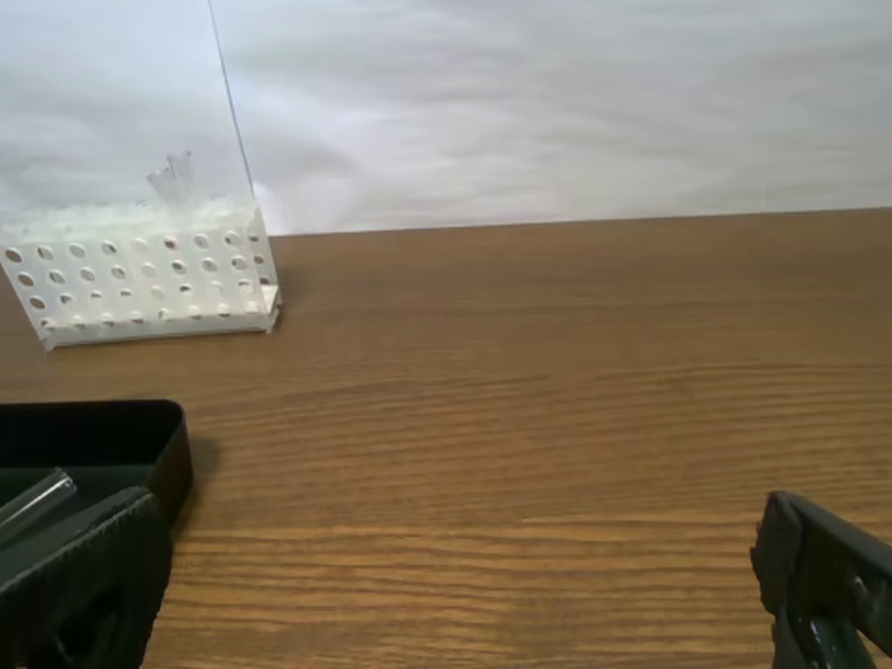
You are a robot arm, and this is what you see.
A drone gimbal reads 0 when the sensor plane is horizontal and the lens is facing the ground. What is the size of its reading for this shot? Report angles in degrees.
57°
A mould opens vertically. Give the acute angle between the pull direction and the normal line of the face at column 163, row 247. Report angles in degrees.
87°
